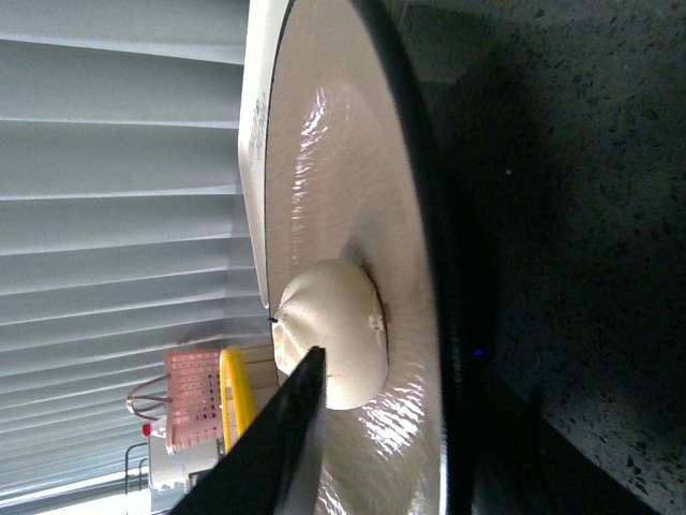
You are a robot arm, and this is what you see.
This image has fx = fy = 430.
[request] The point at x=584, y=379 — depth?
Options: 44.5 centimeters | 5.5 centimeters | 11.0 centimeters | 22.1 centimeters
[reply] 11.0 centimeters
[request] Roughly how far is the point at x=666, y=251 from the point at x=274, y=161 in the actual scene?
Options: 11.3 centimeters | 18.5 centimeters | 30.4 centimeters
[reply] 18.5 centimeters
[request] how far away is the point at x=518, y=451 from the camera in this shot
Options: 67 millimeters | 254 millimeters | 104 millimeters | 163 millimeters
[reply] 67 millimeters
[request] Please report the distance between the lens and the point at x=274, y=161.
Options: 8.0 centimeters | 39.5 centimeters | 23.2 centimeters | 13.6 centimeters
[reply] 23.2 centimeters
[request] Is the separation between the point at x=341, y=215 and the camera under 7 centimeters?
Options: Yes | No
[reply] No
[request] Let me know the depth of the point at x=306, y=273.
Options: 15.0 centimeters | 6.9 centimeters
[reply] 15.0 centimeters
